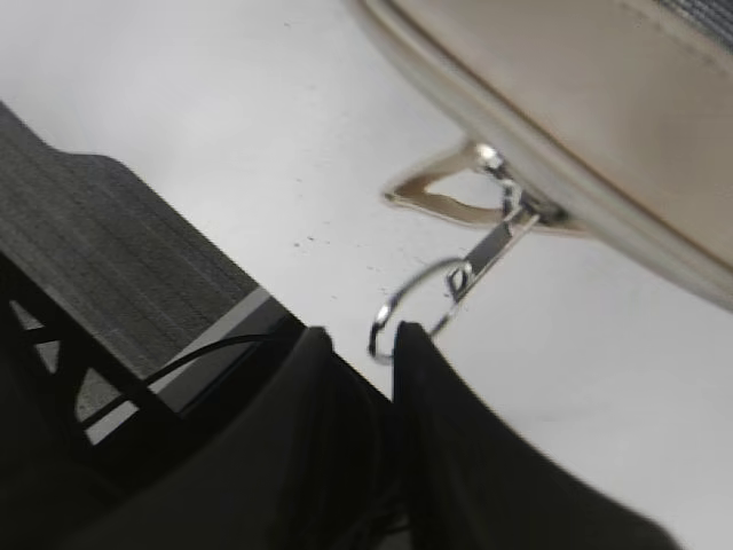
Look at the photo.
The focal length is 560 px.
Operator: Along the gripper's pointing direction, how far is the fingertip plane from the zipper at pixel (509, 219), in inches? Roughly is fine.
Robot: 5 in more.
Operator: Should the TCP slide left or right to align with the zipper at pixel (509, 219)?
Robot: From what I can see, right.
